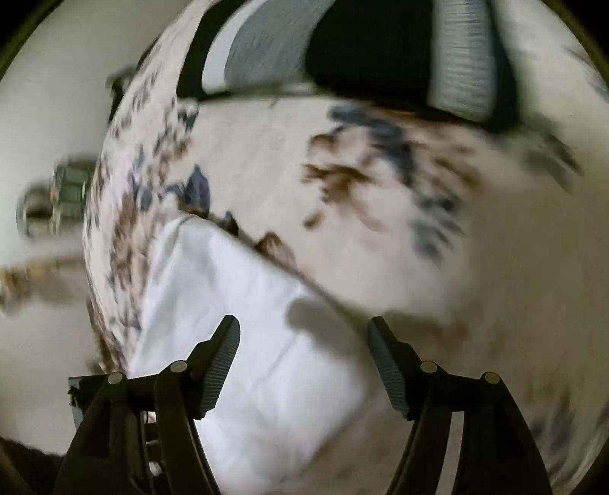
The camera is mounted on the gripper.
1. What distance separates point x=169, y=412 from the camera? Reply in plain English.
The estimated depth of point x=169, y=412 from the camera is 4.9 centimetres.
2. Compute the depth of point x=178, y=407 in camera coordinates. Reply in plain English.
Point x=178, y=407 sits 5.2 centimetres from the camera.
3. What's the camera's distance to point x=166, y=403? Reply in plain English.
The depth at point x=166, y=403 is 5.3 centimetres.
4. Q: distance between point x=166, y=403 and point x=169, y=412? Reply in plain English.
Going straight from point x=166, y=403 to point x=169, y=412 covers 0.4 centimetres.
